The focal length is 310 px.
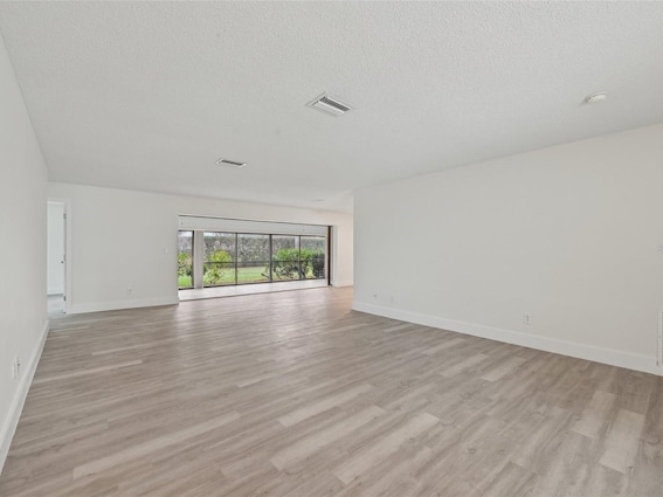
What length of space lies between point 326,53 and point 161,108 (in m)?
1.57

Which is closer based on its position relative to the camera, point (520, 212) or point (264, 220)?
point (520, 212)

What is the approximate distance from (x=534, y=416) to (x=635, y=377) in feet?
5.12

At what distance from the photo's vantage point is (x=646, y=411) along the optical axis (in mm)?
2392

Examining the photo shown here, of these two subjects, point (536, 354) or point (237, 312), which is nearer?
point (536, 354)

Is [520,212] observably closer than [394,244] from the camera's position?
Yes

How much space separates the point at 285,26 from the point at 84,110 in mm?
2108

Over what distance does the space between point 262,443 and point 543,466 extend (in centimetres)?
164

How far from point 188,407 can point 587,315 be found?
4.09 m

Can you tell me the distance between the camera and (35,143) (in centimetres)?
320

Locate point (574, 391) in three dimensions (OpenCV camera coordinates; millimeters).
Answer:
(2084, 1225, 2707)

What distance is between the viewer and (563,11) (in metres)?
1.60

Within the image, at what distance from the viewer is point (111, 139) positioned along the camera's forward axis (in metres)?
3.33

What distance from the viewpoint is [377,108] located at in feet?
8.57

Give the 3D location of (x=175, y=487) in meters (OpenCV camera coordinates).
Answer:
(-0.79, 1.21, 1.55)

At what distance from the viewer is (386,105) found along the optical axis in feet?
8.44

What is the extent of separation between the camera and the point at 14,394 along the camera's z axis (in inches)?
83.8

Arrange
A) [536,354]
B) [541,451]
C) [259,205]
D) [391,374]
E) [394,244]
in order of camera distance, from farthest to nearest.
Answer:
[259,205]
[394,244]
[536,354]
[391,374]
[541,451]

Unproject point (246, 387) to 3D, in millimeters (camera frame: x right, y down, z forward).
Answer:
(-749, 1216, 2691)

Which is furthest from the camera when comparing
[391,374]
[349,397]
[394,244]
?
[394,244]

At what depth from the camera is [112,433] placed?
201 cm

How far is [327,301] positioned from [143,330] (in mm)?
3777

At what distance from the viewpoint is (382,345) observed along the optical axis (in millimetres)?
3937
